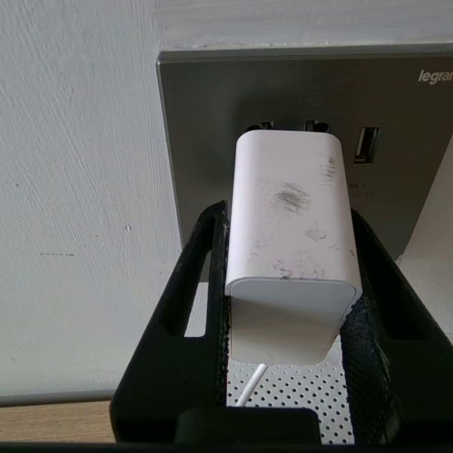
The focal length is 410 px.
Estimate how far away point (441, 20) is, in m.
0.112
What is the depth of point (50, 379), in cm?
23.2
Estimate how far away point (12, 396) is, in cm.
24.4
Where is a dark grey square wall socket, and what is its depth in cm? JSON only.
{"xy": [378, 95], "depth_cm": 11.3}
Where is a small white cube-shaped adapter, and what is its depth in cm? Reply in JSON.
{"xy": [294, 290], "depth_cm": 8.5}
